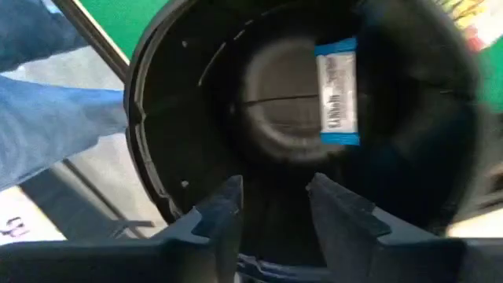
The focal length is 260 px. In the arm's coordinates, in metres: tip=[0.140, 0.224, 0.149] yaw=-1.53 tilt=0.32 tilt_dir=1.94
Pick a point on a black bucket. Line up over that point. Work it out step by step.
Black bucket: at (222, 102)
Going straight down, the gripper lands at: (314, 96)
Gap right in the picture ≈ -0.077 m
Gap up in the picture ≈ -0.005 m
Picture right, in the arm's axes = (cos(yaw), sin(yaw)) = (cos(-1.53), sin(-1.53)) = (0.041, -0.999)
Picture up, in the arm's axes = (-sin(yaw), cos(yaw)) = (0.999, 0.041)
Move = gap right × picture right + gap up × picture up = -0.077 × (0.041, -0.999) + (-0.005) × (0.999, 0.041) = (-0.008, 0.077) m
New position = tip + move = (0.140, 0.224) + (-0.008, 0.077) = (0.132, 0.301) m
Length of the move = √((-0.008)² + 0.077²) = 0.077 m
Lined up before moving (within 0.02 m)? 0.077 ≥ 0.02, so no
